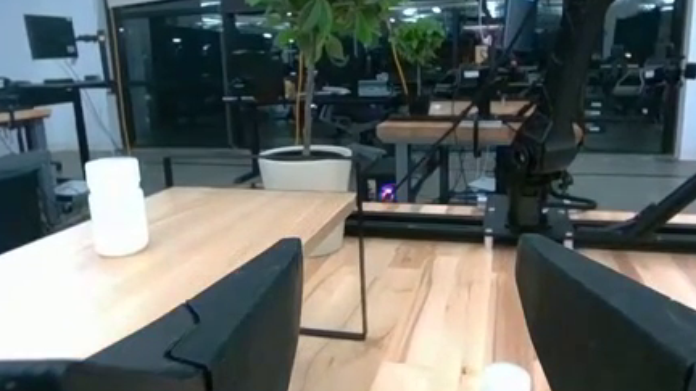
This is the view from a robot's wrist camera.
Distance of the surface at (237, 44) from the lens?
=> 171.3in
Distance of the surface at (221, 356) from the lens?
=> 2.5in
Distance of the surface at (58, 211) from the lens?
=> 140.3in
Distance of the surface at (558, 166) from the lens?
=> 27.2in
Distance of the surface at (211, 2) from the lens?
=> 170.6in
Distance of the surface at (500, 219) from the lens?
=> 30.3in
